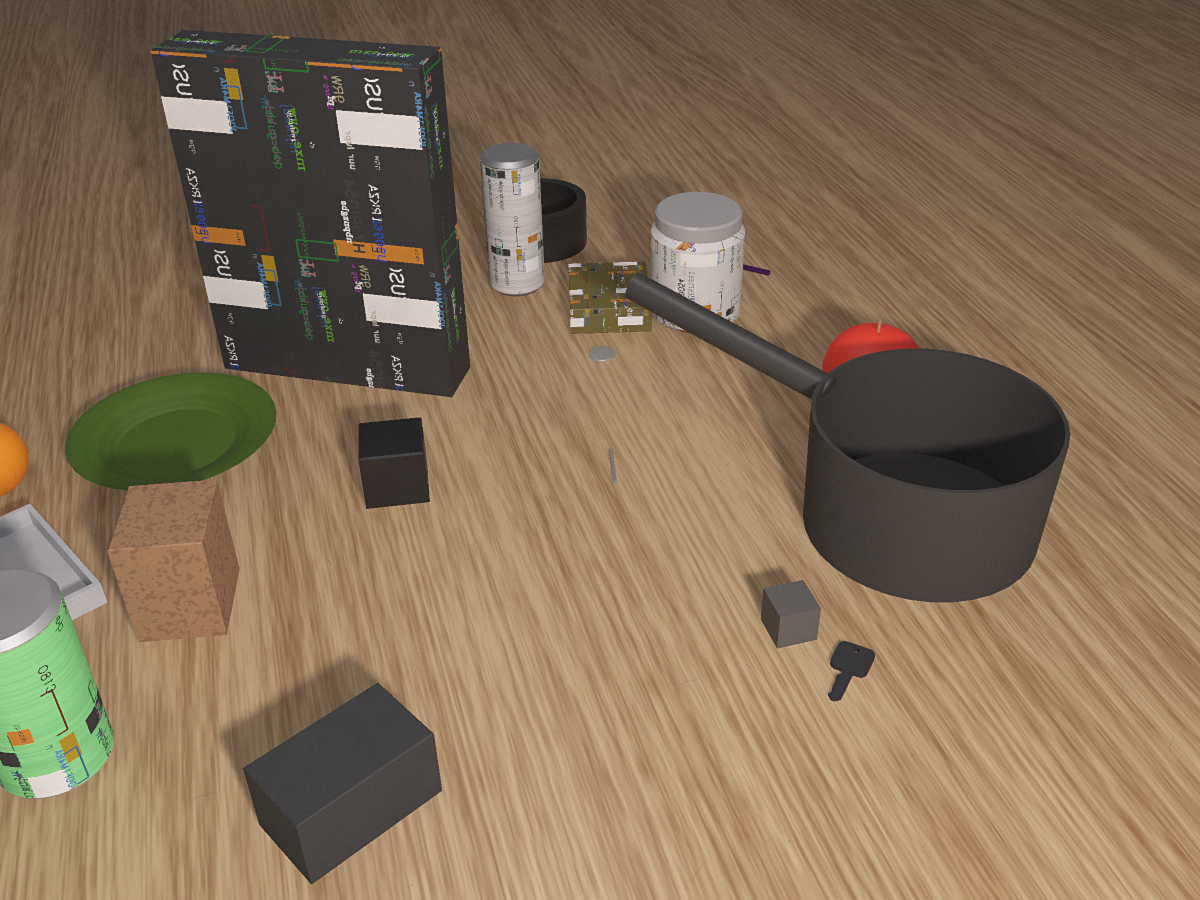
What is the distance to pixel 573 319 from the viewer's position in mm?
1089

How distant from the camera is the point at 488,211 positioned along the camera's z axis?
1.110 metres

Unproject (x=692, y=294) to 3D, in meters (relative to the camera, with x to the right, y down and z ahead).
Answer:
(0.081, -0.136, 1.066)

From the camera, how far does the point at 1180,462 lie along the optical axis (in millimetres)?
933

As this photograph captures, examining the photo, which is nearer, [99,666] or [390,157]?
[99,666]

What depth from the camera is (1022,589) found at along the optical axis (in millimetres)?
823

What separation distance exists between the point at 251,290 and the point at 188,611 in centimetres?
32.2

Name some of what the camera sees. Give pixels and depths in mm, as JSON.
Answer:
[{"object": "jar", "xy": [699, 251], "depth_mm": 1042}, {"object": "block", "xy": [393, 462], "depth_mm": 880}]

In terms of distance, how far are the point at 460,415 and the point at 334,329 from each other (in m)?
0.127

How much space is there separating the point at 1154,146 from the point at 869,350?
704 millimetres

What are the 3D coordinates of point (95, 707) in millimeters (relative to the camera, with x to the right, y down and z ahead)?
(-287, 146, 695)

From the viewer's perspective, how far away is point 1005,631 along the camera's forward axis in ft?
2.596

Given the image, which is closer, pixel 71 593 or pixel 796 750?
pixel 796 750

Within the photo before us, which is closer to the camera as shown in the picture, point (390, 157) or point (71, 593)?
point (71, 593)

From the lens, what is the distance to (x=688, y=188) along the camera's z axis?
1.344m

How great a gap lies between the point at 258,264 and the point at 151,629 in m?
0.331

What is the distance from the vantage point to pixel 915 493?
2.504 feet

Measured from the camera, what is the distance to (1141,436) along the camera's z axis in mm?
961
